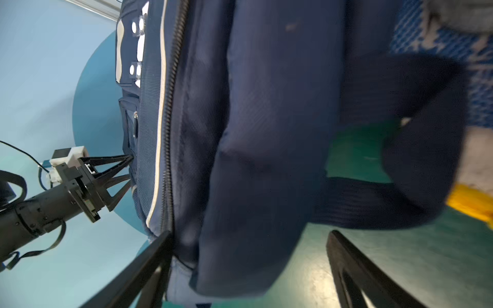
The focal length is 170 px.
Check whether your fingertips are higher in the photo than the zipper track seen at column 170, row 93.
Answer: no
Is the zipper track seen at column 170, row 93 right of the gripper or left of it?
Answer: left
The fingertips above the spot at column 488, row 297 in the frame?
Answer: yes
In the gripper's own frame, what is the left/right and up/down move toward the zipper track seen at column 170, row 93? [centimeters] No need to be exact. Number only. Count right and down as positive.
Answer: (-3, -7)
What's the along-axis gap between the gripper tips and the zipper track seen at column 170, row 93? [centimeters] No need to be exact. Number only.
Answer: 2
